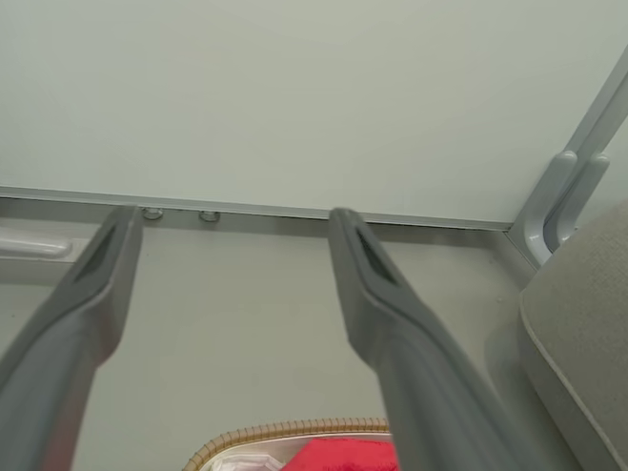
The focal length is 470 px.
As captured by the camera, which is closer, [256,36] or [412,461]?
[412,461]

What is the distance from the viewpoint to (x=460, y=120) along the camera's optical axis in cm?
74.4

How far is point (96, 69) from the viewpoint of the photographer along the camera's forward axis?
1.796 feet

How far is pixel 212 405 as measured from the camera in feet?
1.872

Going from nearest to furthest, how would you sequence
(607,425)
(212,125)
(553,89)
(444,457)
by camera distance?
(444,457) → (607,425) → (212,125) → (553,89)

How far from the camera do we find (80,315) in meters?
0.070

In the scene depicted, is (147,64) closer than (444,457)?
No

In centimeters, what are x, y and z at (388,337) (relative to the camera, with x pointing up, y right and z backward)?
(-1.7, 1.2, -8.1)

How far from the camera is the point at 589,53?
72.0 cm

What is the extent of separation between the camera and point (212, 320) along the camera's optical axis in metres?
0.662

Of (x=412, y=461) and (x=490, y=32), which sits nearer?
(x=412, y=461)

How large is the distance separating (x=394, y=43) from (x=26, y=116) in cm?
51.1

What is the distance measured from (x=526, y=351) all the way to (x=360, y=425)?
1.073 feet

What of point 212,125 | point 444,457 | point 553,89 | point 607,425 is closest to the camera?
point 444,457

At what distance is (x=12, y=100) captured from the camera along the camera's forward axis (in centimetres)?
54.3

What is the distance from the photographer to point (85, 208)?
747 millimetres

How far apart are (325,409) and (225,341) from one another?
0.508 feet

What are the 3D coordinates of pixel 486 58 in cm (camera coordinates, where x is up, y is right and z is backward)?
(24.9, 23.9, -68.4)

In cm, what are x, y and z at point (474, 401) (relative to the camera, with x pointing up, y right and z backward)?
(-2.2, 2.1, -6.9)

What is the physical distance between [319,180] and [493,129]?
27.6cm

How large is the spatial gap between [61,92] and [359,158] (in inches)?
17.80

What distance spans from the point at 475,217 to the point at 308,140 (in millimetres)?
365

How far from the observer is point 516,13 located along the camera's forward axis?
2.133ft
